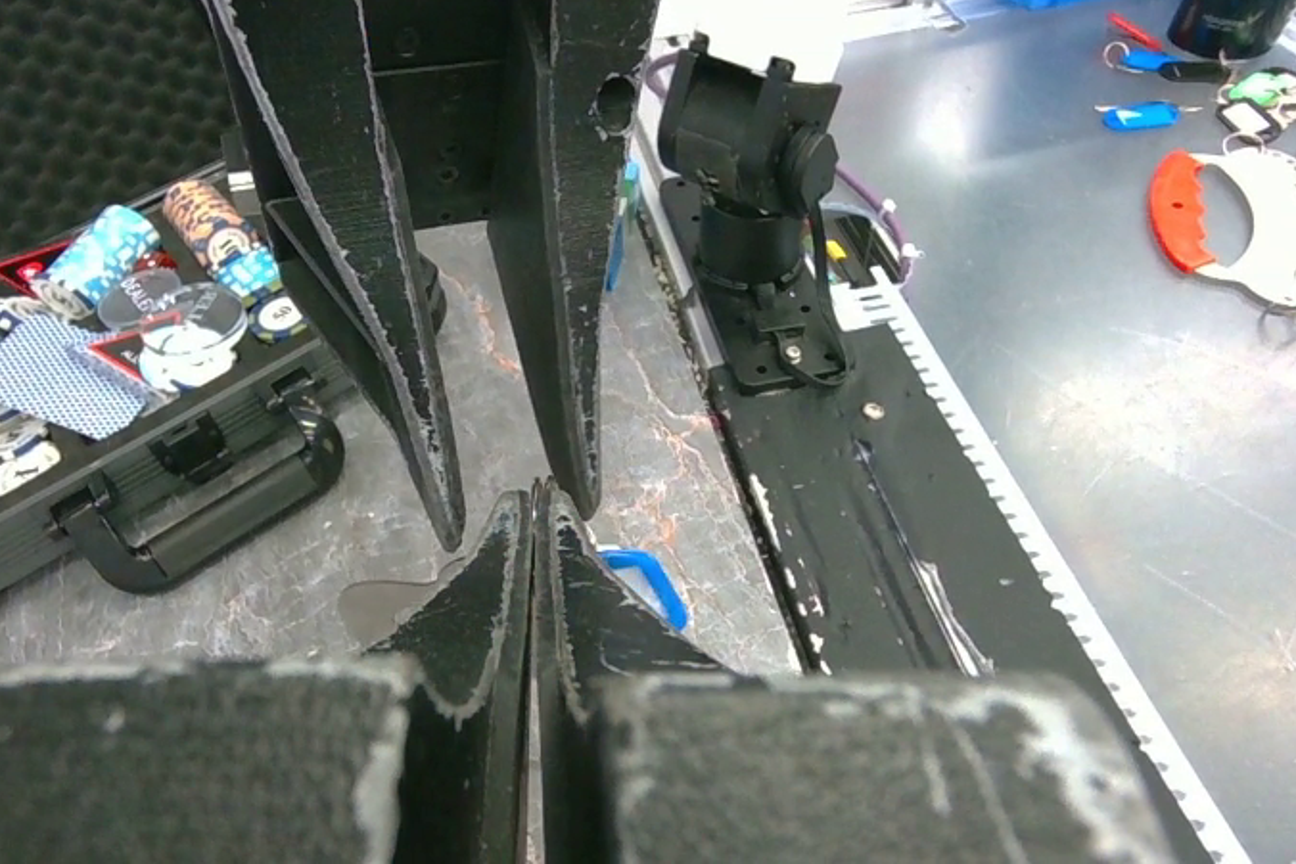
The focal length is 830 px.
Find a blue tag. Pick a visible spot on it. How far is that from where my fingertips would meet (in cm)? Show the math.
Where the fingertips would meet: pixel (535, 510), depth ≈ 14.9 cm
Blue tag: pixel (1151, 115), depth ≈ 57.9 cm
Ahead = object depth - fingertip depth = 57.9 - 14.9 = 43.0 cm
Right of the fingertips ≈ 42.9 cm
Down from the fingertips ≈ -22.4 cm
Total distance = √(ahead² + right² + down²) = √(43.0² + 42.9² + (-22.4)²) = 64.7 cm
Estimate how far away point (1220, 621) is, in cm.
36.2
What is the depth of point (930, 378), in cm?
46.3
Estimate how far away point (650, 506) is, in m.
0.43
